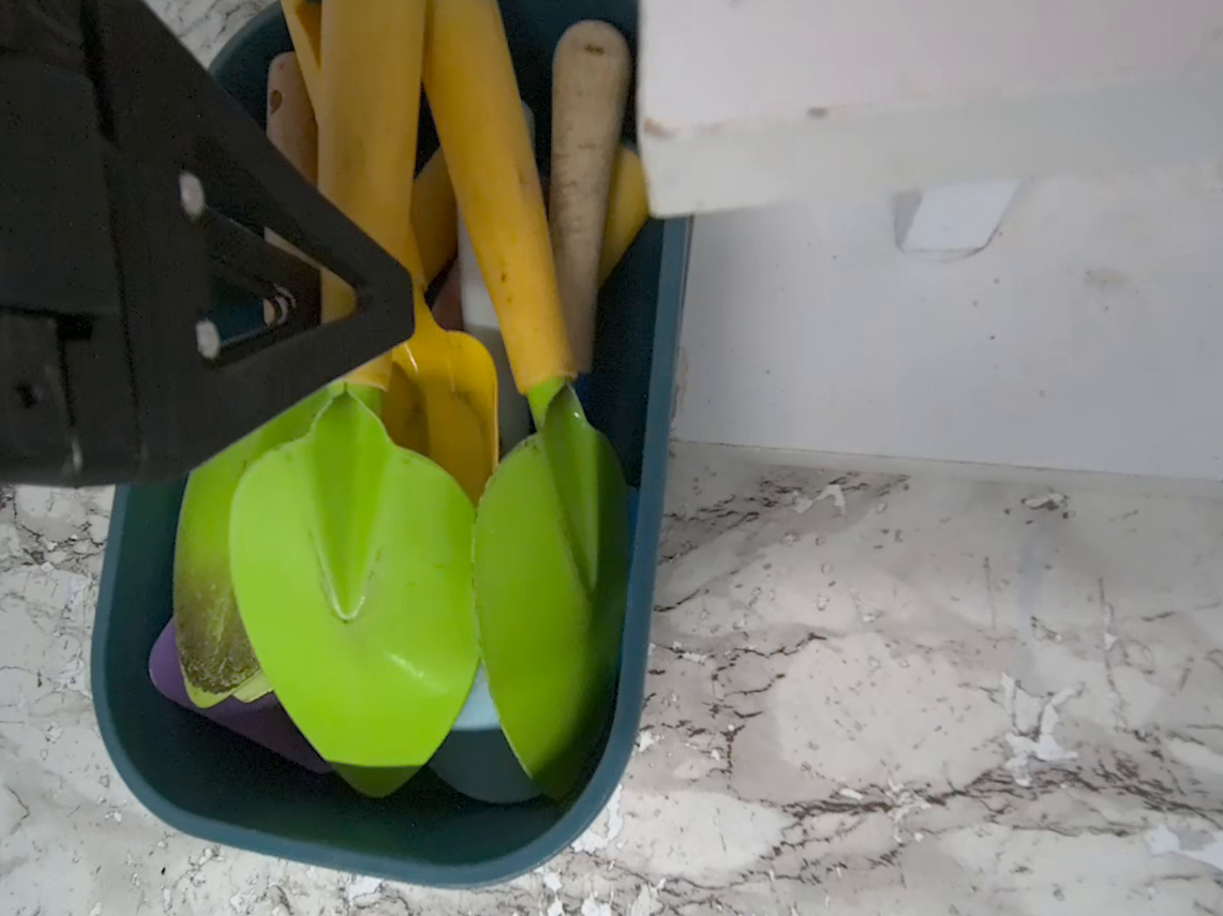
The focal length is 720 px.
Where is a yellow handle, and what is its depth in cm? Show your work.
Position in the image: (473, 91)
Edge pixels: (456, 198), (538, 178)
Size in pixels = sqrt((538 - 456)^2 + (198 - 178)^2) = 84 px
Real size: about 2.2 cm
Depth = focal length * real size / size in pixels = 720 * 2.2 / 84 = 18.9 cm
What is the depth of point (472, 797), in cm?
22.5
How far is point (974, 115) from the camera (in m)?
0.08
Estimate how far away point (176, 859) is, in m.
0.27
